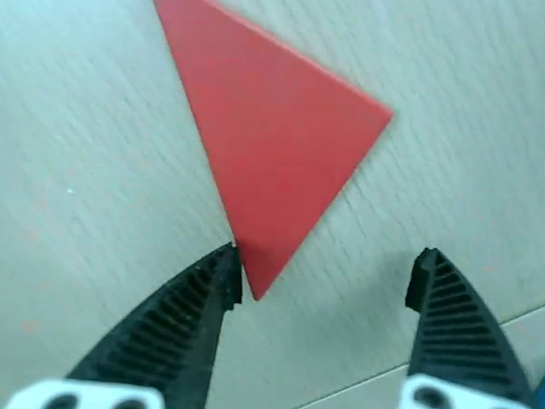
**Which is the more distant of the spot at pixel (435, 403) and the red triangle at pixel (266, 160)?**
The red triangle at pixel (266, 160).

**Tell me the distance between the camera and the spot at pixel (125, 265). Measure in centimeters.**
13.7 cm, roughly.

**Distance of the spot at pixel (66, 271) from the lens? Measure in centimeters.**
13.8 cm.

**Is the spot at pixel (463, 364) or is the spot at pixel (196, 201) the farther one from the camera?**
The spot at pixel (196, 201), by depth.

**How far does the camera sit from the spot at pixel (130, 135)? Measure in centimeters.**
It's about 12.0 cm away.

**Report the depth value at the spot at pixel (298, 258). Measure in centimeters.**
Roughly 13.5 cm from the viewpoint.

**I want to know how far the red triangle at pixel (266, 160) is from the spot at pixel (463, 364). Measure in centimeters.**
I'd say 6.7 cm.

